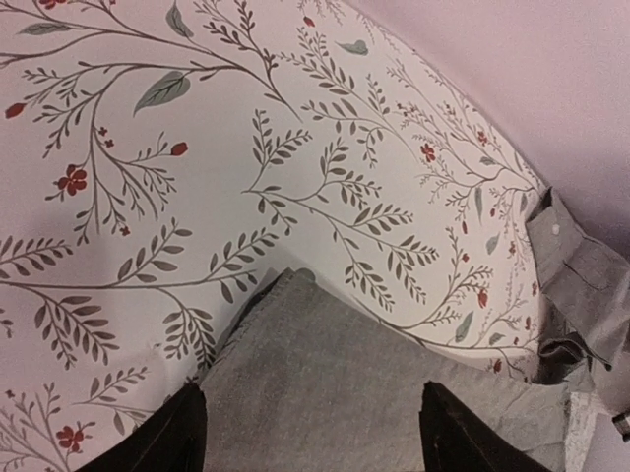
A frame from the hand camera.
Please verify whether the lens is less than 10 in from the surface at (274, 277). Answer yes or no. yes
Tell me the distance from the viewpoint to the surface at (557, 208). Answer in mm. 346 mm
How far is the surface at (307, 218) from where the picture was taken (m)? 0.174 m
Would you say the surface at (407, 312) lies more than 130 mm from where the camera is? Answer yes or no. yes
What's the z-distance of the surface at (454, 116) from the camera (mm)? 258 mm
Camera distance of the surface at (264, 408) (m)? 0.149 m
